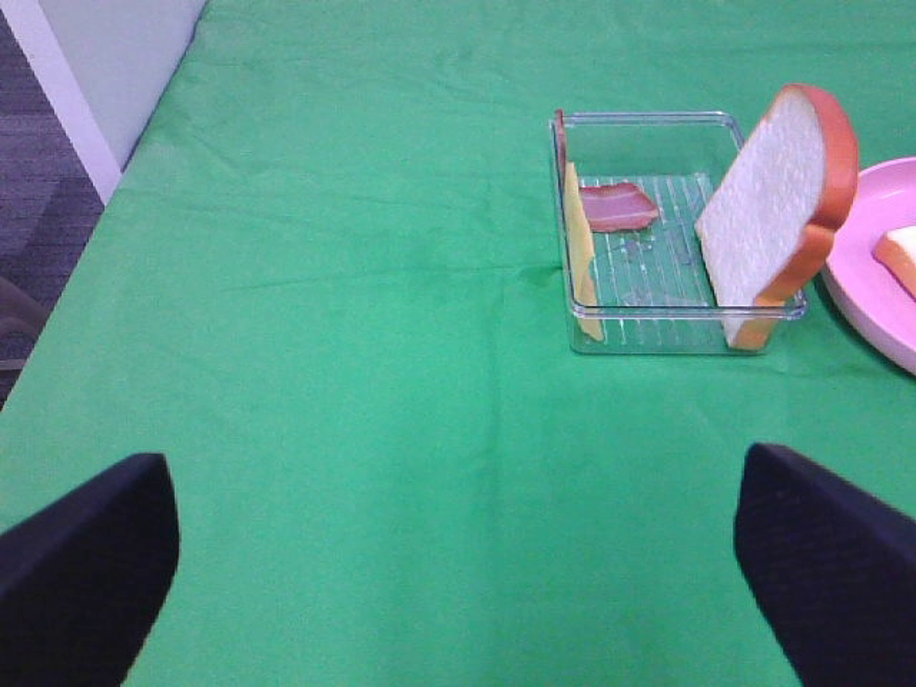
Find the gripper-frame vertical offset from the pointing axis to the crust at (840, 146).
Up: 2.3 cm

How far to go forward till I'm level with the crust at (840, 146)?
26.0 cm

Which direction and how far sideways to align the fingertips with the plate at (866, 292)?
Right: 26.8 cm

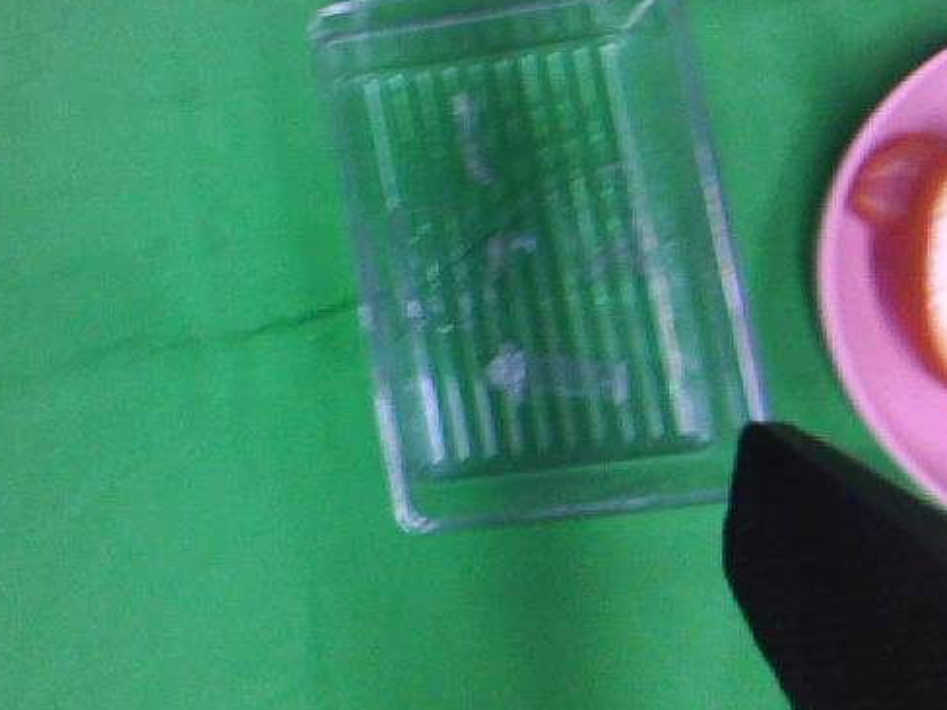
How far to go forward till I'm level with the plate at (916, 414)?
21.5 cm

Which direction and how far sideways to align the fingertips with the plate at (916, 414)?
Right: 21.9 cm

